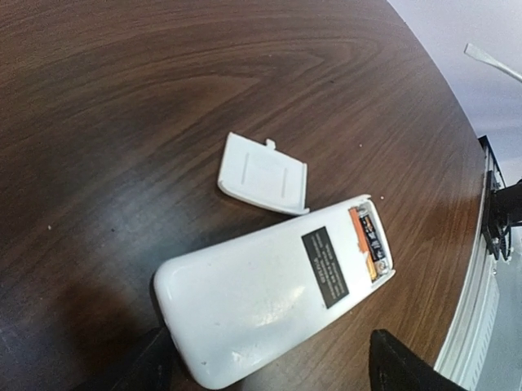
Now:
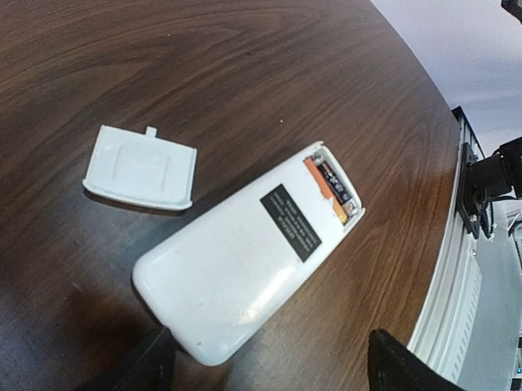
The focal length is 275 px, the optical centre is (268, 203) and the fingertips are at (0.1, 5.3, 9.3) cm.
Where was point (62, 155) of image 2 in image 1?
[192, 154]
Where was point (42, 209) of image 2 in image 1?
[174, 204]
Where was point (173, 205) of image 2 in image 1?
[291, 211]
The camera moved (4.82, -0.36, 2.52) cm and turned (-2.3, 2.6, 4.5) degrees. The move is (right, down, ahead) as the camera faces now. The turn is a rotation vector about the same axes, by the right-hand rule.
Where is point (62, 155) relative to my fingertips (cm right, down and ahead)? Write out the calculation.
In image 1: (192, 154)
Lens distortion: too large to triangulate
Estimated depth ~ 9.8 cm
Right of the camera ~ -9.2 cm
Down from the camera ~ -2.2 cm
Offset = (right, down, depth) - fingertips = (-9.2, -2.2, 9.8) - (0.1, 5.3, 9.3) = (-9.3, -7.5, 0.5) cm
Between the fingers? no
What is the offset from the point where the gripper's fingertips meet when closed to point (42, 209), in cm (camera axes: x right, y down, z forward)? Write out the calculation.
In image 1: (174, 204)
Lens distortion: too large to triangulate
Estimated depth ~ 8.8 cm
Right of the camera ~ -9.4 cm
Down from the camera ~ 0.3 cm
Offset = (right, down, depth) - fingertips = (-9.4, 0.3, 8.8) - (0.1, 5.3, 9.3) = (-9.5, -5.0, -0.5) cm
Between the fingers? no
